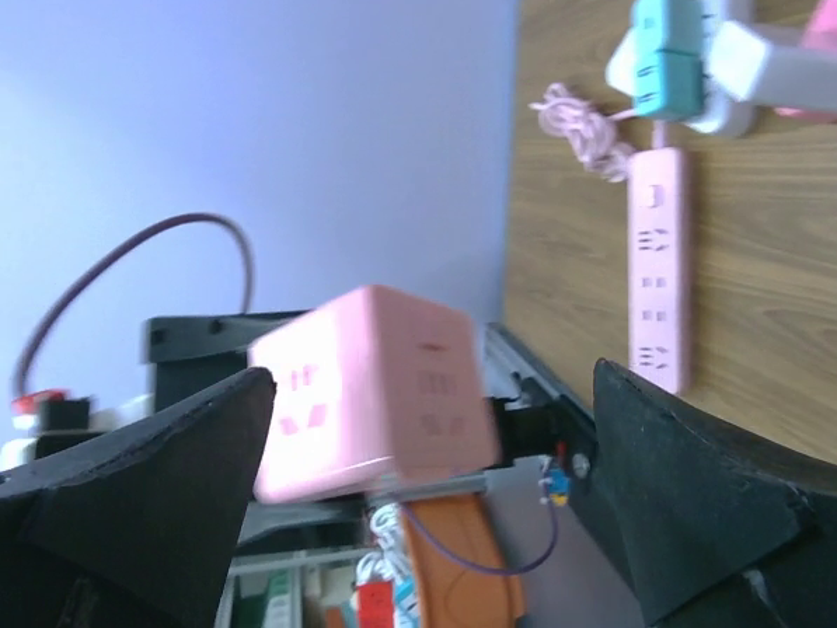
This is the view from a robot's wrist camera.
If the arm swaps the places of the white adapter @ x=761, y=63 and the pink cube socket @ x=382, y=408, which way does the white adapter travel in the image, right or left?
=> Left
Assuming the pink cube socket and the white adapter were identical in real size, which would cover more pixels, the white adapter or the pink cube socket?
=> The pink cube socket
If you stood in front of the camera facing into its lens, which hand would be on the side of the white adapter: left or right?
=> Left
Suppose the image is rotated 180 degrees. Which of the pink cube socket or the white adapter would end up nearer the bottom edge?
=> The white adapter
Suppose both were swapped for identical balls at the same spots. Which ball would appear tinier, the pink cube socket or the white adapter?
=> The white adapter
